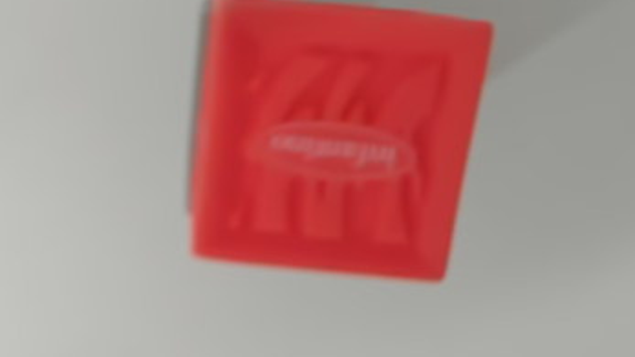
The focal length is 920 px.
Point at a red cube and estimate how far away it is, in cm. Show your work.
Pixel: (335, 108)
Edges: (198, 123), (467, 151)
Size in pixels = √((467 - 198)² + (151 - 123)²) = 270 px
Real size ≈ 5.6 cm
Distance from the camera = focal length × real size / size in pixels = 920 × 5.6 / 270 = 19.1 cm
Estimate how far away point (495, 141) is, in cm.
29.7
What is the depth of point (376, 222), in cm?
19.6
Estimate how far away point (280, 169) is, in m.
0.19
